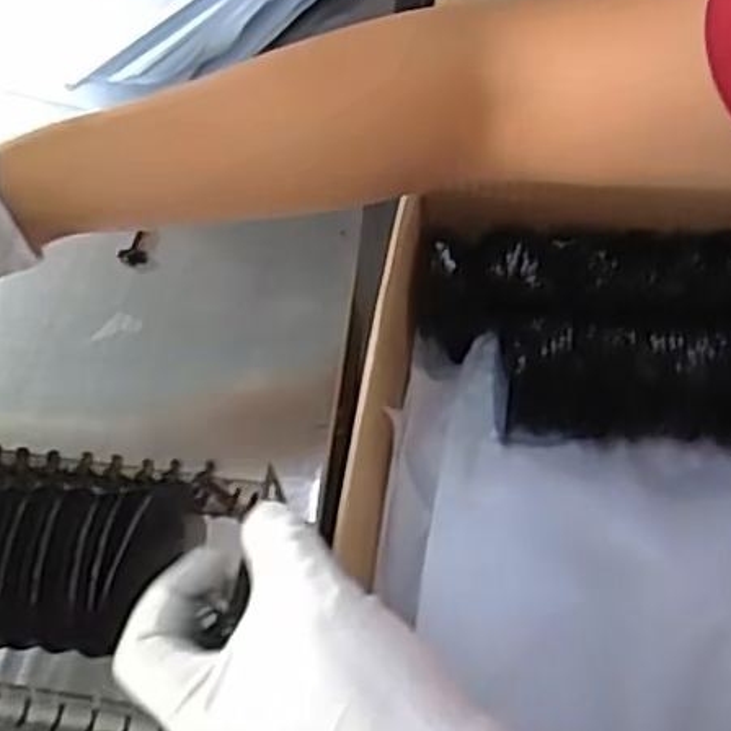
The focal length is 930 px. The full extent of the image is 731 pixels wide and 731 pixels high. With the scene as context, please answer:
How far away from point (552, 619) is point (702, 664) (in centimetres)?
6.6

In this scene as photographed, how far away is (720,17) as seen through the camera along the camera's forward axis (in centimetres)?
27.5

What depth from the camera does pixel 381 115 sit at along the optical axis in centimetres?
36.9

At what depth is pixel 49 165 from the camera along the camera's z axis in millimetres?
381

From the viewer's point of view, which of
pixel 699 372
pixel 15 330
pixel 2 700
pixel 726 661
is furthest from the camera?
pixel 15 330

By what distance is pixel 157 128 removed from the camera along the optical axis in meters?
0.37

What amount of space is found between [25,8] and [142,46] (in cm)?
13.0

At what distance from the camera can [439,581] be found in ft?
1.44

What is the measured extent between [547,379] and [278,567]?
21.4cm

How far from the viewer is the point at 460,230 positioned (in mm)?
513

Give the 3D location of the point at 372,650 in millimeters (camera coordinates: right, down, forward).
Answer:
(3, 77, 268)

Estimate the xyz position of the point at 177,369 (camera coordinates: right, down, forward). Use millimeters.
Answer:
(-110, 1, 561)

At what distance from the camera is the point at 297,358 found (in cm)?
56.7

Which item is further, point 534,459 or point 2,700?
point 534,459

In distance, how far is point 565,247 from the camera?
1.654ft

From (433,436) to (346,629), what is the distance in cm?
21.4

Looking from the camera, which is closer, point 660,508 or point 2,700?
point 2,700

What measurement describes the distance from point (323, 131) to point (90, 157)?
95mm

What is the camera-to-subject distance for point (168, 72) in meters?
0.58

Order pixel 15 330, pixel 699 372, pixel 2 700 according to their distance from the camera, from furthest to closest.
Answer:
pixel 15 330 → pixel 699 372 → pixel 2 700

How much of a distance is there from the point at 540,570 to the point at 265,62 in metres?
0.26

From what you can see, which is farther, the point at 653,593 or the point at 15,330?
the point at 15,330

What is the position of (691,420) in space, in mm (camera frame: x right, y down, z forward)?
(161, 27, 455)
